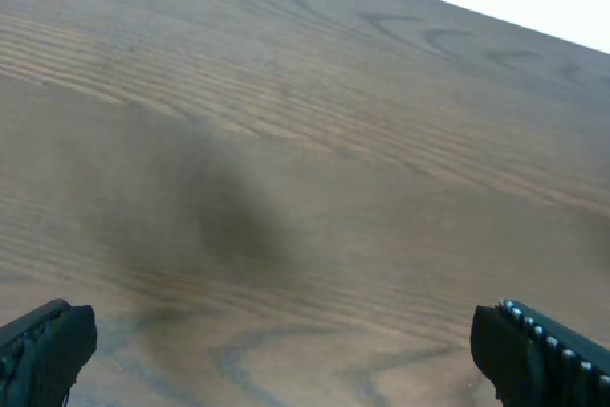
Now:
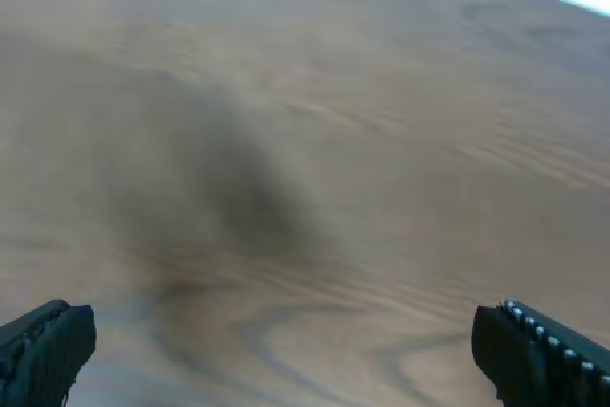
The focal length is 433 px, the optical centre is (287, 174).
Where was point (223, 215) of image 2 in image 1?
[198, 242]
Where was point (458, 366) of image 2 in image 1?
[429, 382]
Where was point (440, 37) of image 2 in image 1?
[406, 64]
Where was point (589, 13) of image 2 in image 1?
[545, 38]
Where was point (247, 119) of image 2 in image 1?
[221, 147]
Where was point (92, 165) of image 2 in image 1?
[67, 196]
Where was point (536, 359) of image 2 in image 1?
on the gripper
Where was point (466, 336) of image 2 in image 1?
[437, 352]
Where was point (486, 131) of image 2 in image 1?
[451, 153]
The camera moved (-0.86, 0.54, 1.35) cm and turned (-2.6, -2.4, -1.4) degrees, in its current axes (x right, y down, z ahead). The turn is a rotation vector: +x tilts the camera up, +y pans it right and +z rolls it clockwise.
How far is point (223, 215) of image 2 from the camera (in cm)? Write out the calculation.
In image 1: (198, 242)
Lens distortion: small
With the camera's turn undone = (198, 242) rotated by (2.6, 2.4, 1.4) degrees = (216, 220)
Shift in x = 216 - 223 = -7 px, too small to triangulate
Depth: about 36.4 cm
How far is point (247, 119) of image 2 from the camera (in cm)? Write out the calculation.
In image 1: (221, 147)
Lens distortion: small
With the camera's turn undone = (221, 147) rotated by (2.6, 2.4, 1.4) degrees = (240, 126)
Shift in x = 240 - 247 = -7 px, too small to triangulate
Depth: about 41.5 cm
